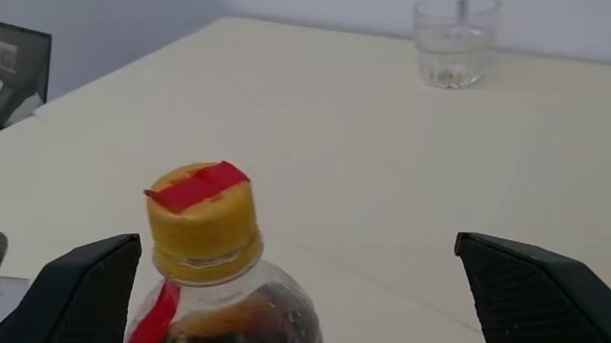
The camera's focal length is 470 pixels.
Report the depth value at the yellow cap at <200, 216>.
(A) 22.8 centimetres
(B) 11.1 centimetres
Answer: B
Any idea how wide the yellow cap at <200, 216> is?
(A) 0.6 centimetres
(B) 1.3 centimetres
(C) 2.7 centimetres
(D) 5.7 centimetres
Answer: C
